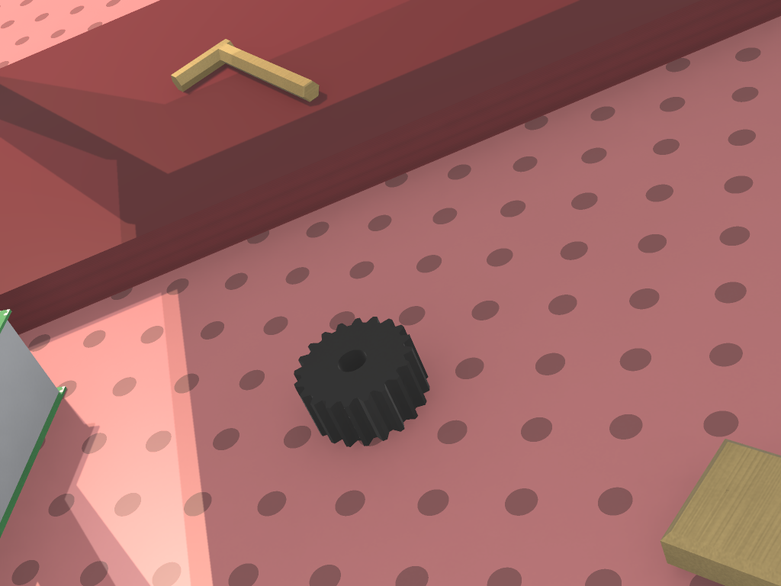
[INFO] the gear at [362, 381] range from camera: 31.5 centimetres
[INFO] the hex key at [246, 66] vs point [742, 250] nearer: Point [742, 250]
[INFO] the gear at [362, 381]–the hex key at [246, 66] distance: 18.5 centimetres
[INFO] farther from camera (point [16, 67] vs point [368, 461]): Point [16, 67]
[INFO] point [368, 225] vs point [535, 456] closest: Point [535, 456]
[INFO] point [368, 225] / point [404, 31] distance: 9.2 centimetres
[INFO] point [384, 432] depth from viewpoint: 31.7 centimetres
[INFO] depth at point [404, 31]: 44.7 centimetres
